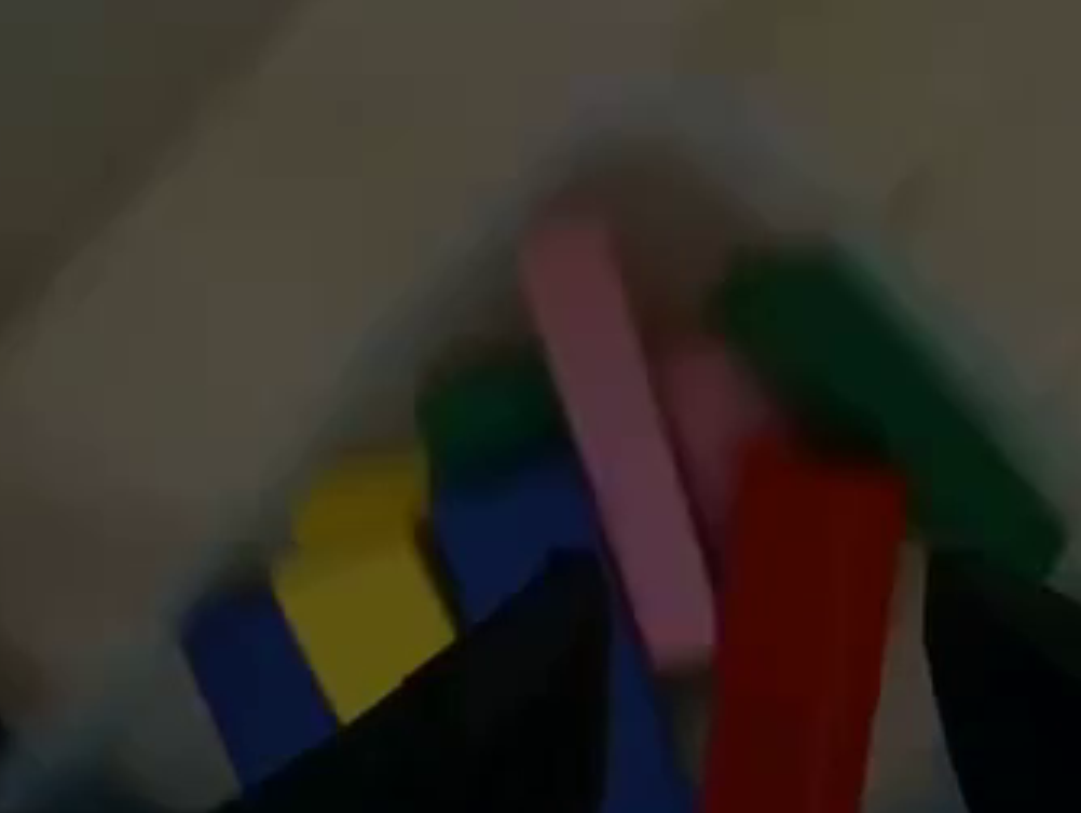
1. Splitting the picture with one vertical line so the red bar @ (x=791, y=665) and the pink bar @ (x=606, y=432) land on different sides, which side gets the pink bar @ (x=606, y=432): right or left?
left
2. Moving from the red bar @ (x=791, y=665) to the pink bar @ (x=606, y=432), does the horizontal pixel coordinate increase?
no
